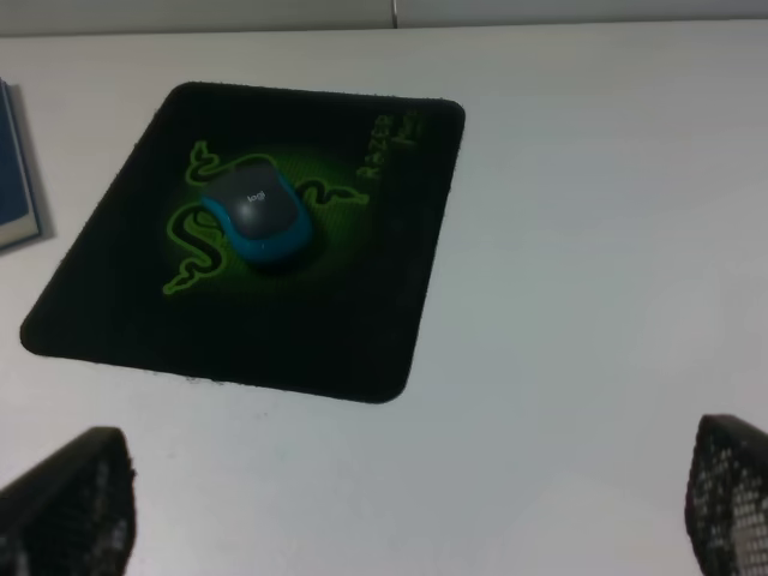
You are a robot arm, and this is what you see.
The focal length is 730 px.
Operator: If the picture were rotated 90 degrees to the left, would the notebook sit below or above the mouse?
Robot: below
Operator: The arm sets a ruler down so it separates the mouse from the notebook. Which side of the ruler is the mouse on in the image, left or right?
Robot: right
